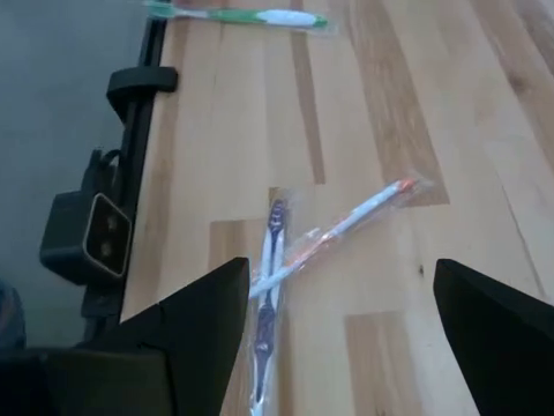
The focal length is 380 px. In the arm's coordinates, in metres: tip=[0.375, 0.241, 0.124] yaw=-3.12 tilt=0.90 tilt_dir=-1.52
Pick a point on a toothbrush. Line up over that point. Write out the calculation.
Toothbrush: pixel (252, 17)
Going straight down, the gripper lands at: (332, 355)
Error right in the image ~ -0.074 m
Error up in the image ~ 0.325 m
Image right, in the arm's axes = (cos(yaw), sin(yaw)) = (cos(-3.12), sin(-3.12)) = (-1.000, -0.022)
Image up, in the arm's axes = (-sin(yaw), cos(yaw)) = (0.022, -1.000)
Move = error right * image right + error up * image up = -0.074 * (-1.000, -0.022) + 0.325 * (0.022, -1.000) = (0.081, -0.323) m
New position = tip + move = (0.375, 0.241) + (0.081, -0.323) = (0.456, -0.082) m
Length of the move = sqrt(0.081**2 + (-0.323)**2) = 0.333 m
Lined up already (within 0.02 m)? 0.333 >= 0.02, so no
